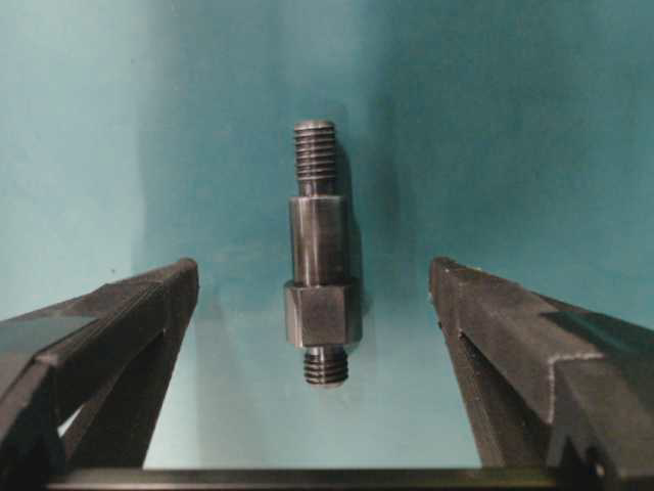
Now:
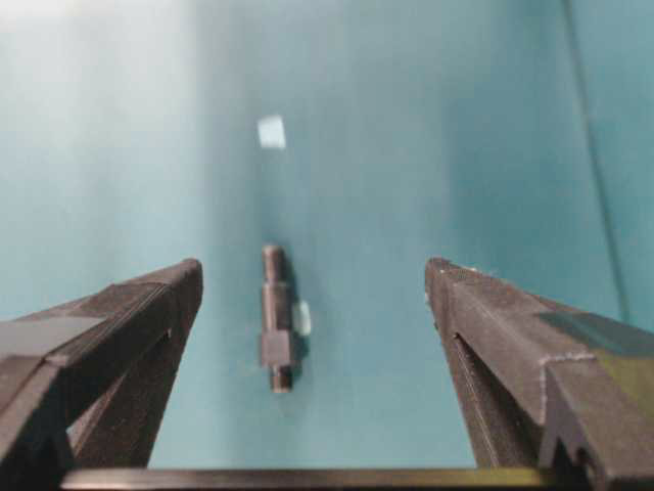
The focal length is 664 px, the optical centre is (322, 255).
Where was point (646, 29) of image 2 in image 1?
out of view
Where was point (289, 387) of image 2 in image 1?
[341, 378]
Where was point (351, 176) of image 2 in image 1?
out of view
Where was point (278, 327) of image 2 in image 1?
[323, 280]
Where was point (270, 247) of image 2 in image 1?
[309, 124]
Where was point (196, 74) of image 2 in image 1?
out of view
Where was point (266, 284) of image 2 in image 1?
[301, 197]
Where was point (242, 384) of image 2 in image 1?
[256, 357]
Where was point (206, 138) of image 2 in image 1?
out of view
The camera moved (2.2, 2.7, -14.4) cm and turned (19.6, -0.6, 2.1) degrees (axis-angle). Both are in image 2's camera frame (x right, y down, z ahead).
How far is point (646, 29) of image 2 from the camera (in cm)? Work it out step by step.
Same point in image 1: out of view, so can't triangulate
Estimated depth ~ 32.5 cm
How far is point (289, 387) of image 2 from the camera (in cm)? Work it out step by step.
Same point in image 1: (341, 378)
Lens distortion: small
Corrected for the turn = (341, 378) rotated by (-19.6, 0.6, -2.1) degrees = (361, 639)
Disparity in y = 639 - 387 = 252 px
Pixels from centre = 639 - 255 = 384 px
Depth = (focal length * move down - pixels from centre * move ahead) / disparity = (664 * 2.7 - 384 * (-14.4)) / 252 = (1792.8 - (-5529.6)) / 252 = 7322.4 / 252 = 29.1 cm
